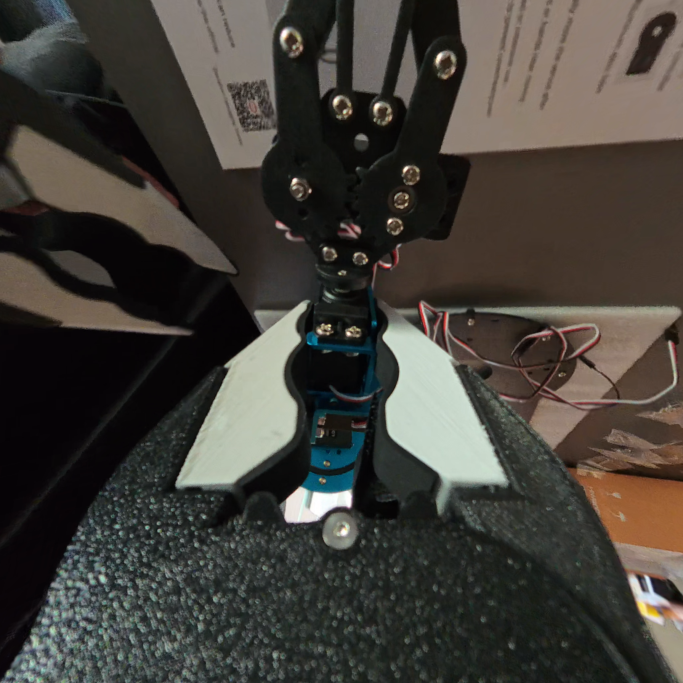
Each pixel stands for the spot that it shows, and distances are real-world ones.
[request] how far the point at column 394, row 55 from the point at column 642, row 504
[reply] approx. 581 millimetres
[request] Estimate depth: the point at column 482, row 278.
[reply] approx. 208 millimetres
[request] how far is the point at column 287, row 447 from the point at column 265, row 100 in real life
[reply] approx. 162 millimetres
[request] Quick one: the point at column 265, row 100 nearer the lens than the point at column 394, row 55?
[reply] nope
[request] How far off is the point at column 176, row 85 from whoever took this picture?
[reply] approx. 149 millimetres
